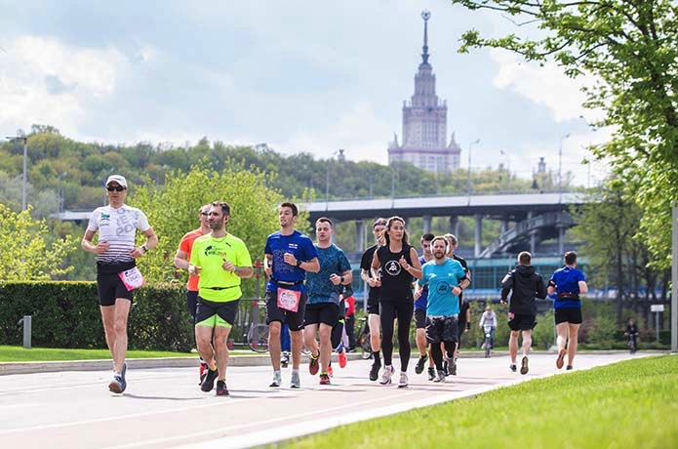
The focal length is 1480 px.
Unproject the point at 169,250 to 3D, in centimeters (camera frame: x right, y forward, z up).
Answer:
(-881, 7700, -134)

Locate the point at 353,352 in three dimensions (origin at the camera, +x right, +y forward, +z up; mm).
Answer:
(344, 34844, -3012)

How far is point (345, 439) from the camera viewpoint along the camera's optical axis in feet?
26.6

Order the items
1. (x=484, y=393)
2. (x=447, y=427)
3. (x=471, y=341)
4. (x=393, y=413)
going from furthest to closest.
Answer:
(x=471, y=341), (x=484, y=393), (x=393, y=413), (x=447, y=427)

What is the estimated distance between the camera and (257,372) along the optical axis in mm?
22234

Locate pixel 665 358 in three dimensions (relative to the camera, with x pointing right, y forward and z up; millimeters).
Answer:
(6045, 27453, -2481)

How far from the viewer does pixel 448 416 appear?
9.77m

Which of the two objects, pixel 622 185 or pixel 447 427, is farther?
pixel 622 185

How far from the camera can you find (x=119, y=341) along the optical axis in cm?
1477

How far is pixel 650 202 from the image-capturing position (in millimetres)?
34156

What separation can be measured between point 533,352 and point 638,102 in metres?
30.7

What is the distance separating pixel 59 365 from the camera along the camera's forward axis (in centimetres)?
2216

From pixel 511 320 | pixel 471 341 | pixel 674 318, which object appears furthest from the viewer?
pixel 471 341

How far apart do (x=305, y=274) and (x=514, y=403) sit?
603cm

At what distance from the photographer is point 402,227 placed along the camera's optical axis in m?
16.8

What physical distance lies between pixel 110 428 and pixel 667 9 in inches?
849

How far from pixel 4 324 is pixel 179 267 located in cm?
1588

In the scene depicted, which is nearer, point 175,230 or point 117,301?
point 117,301

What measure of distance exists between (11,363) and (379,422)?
12.9m

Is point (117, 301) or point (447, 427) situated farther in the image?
point (117, 301)

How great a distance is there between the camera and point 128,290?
1480cm

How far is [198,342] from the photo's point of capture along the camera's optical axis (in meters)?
14.7

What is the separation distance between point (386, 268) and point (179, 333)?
14.5 meters
